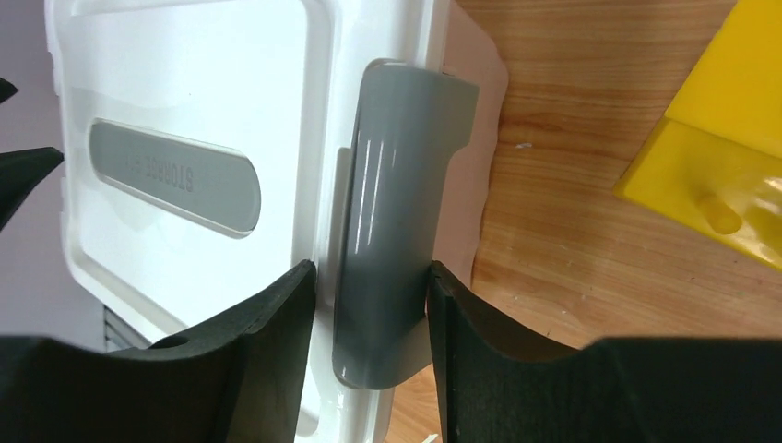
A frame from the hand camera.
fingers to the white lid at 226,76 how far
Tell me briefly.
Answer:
The white lid at 226,76 is located 3.7 inches from the end effector's fingertips.
